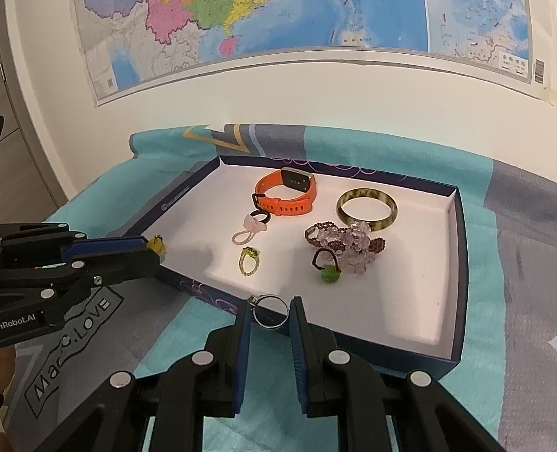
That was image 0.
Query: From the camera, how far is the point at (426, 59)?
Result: 0.230 m
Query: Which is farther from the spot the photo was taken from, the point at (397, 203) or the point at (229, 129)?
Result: the point at (229, 129)
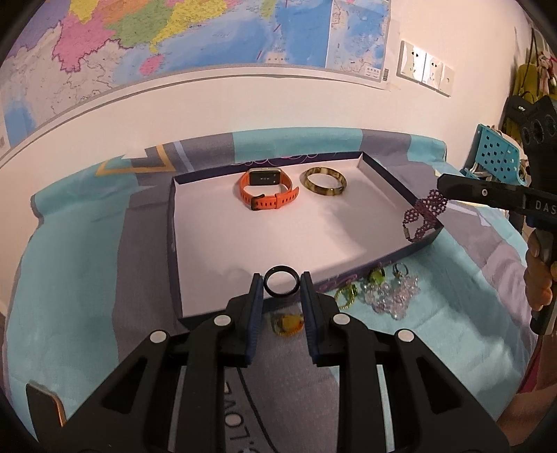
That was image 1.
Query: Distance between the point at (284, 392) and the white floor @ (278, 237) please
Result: 0.148 m
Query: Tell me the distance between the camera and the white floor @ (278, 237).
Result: 0.221 m
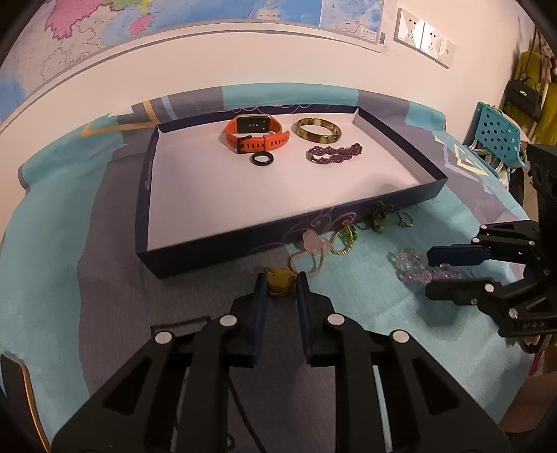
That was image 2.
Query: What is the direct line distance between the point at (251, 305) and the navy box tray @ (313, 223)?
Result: 0.071 m
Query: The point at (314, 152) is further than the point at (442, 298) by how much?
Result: 0.113 m
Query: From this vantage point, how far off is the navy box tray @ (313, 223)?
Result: 0.140 m
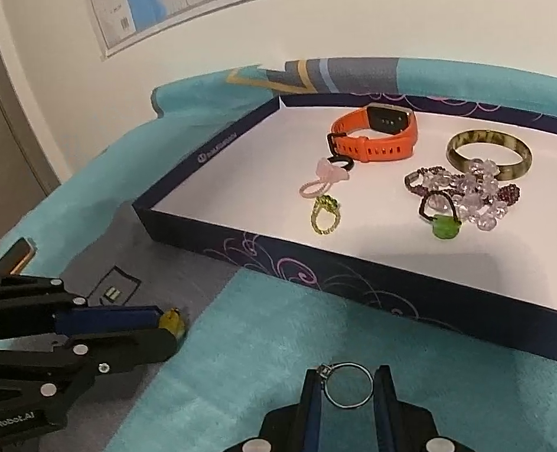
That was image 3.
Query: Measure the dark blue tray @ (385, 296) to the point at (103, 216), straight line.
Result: 0.282 m
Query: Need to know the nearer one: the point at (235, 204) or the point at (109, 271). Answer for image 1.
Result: the point at (109, 271)
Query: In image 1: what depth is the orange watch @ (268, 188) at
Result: 0.279 m
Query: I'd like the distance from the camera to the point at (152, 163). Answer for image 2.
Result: 0.171 m
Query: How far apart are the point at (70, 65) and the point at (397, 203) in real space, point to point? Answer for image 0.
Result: 0.938 m
